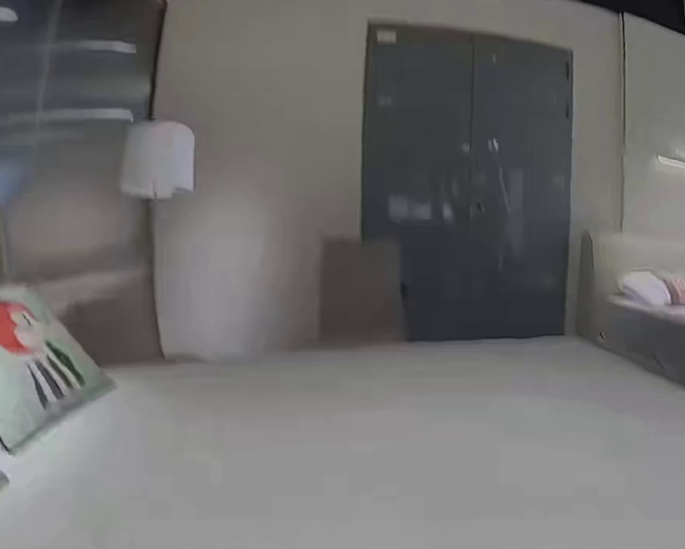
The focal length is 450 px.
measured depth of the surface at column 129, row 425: 83 cm
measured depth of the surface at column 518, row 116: 284 cm
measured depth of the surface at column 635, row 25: 277 cm
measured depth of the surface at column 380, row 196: 286 cm
